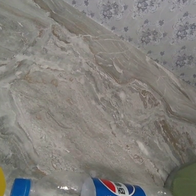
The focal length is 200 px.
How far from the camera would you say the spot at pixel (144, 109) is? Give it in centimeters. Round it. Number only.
42
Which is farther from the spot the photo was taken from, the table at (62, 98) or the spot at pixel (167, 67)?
spot at pixel (167, 67)
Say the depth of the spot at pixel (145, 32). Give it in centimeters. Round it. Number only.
50
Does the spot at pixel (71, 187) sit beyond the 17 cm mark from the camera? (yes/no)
Yes
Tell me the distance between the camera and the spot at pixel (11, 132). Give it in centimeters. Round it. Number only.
28
